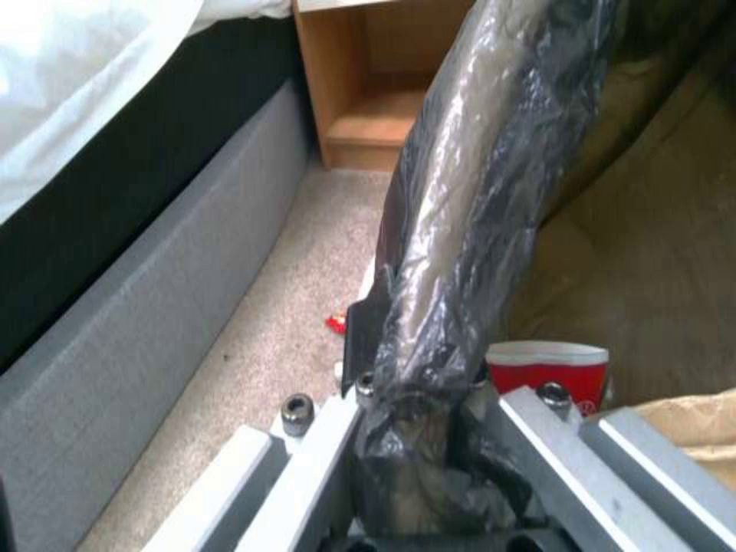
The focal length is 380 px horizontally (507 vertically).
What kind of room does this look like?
A carpeted bedroom

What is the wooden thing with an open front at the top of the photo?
It looks like a small wooden nightstand or cabinet with an open compartment.

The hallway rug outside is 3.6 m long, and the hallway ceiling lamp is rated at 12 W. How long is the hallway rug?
3.6 m

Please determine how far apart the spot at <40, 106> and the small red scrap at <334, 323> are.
443 mm

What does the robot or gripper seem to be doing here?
Probably picking up trash

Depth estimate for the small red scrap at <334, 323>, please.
670 mm

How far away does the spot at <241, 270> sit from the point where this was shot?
747 mm

